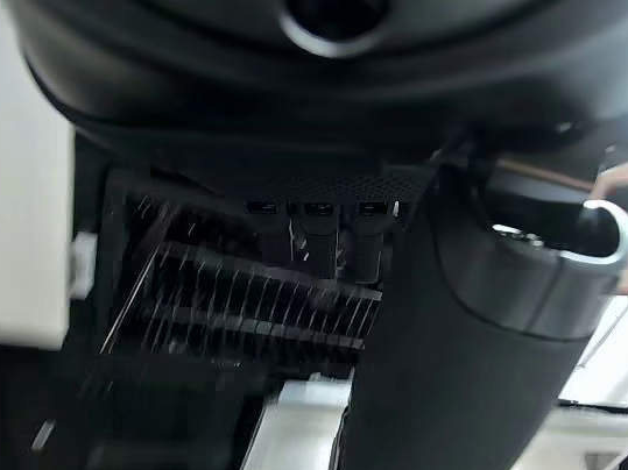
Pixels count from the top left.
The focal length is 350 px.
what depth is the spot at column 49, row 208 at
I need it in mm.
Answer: 334 mm
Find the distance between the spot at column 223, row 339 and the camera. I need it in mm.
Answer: 440 mm
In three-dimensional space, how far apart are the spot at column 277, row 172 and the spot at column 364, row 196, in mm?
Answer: 22 mm
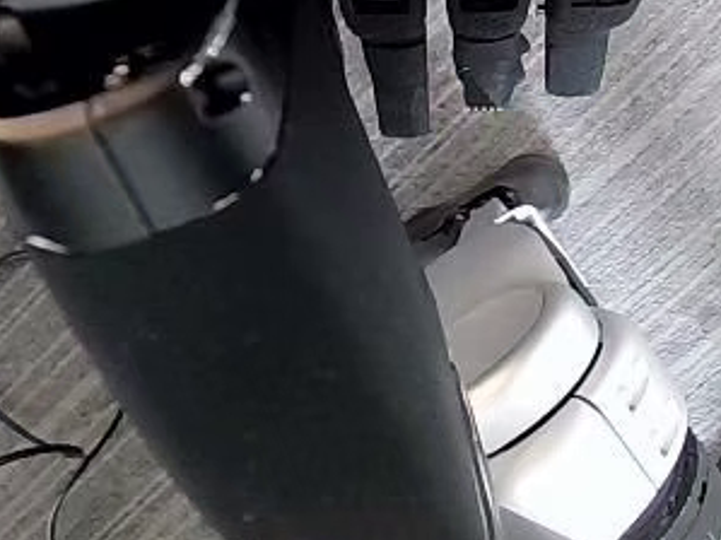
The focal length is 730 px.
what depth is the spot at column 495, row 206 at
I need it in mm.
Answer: 520 mm
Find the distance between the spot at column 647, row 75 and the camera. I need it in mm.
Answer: 525 mm
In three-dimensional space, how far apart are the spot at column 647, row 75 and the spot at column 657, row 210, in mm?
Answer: 104 mm
